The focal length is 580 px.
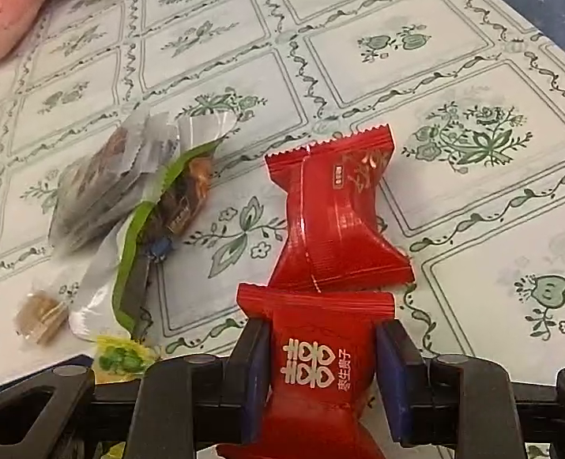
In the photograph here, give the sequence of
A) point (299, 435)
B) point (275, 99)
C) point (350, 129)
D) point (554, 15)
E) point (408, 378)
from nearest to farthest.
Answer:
1. point (408, 378)
2. point (299, 435)
3. point (350, 129)
4. point (275, 99)
5. point (554, 15)

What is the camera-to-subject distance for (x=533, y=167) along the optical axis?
0.219 m

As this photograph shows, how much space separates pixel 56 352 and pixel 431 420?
0.647 ft

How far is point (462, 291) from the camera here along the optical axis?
19.8cm

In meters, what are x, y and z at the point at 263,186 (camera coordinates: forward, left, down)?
(0.267, 0.009, -0.019)

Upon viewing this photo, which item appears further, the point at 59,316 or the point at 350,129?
the point at 350,129

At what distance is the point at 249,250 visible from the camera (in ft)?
0.804

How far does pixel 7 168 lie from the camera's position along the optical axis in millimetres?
352

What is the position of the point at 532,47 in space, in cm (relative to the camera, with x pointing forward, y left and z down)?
(26.3, -12.2, -8.8)

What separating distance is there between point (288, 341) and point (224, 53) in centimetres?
25.2

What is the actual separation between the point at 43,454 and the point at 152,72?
0.326 meters

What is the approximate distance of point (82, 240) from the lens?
0.885 ft

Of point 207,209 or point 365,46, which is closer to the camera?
point 207,209

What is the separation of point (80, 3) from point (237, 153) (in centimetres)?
33.1

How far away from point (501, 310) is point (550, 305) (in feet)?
0.055

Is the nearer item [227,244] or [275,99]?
[227,244]

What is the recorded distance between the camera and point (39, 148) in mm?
353

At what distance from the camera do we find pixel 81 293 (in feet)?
0.807

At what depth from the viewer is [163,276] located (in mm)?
252

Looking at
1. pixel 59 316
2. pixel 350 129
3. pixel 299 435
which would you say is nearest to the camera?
pixel 299 435

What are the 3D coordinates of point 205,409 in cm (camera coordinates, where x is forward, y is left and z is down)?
(9.3, 1.3, 2.9)

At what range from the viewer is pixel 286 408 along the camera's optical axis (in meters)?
0.132

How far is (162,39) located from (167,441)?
356mm
